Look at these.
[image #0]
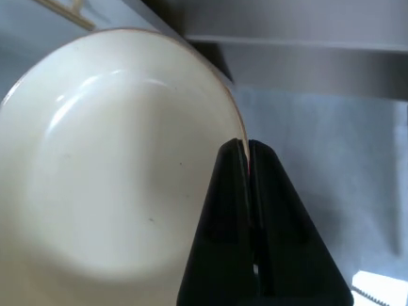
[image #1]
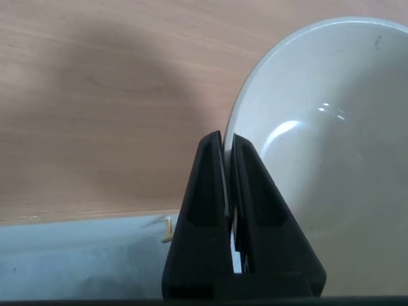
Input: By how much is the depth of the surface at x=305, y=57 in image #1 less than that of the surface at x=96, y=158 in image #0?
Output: 4.2 cm
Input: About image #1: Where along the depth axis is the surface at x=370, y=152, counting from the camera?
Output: 16.2 cm
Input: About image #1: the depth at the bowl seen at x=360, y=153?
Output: 16.3 cm
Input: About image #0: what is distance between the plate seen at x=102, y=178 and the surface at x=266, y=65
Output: 60.4 cm
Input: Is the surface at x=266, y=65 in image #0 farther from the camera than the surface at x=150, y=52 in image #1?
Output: Yes
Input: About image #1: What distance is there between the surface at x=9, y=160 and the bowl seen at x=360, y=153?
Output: 20.4 cm
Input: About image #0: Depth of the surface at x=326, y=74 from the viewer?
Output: 66.6 cm
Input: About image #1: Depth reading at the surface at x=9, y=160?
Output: 15.8 cm
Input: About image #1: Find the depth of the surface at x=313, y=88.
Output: 15.1 cm
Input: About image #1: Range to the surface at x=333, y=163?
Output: 16.4 cm
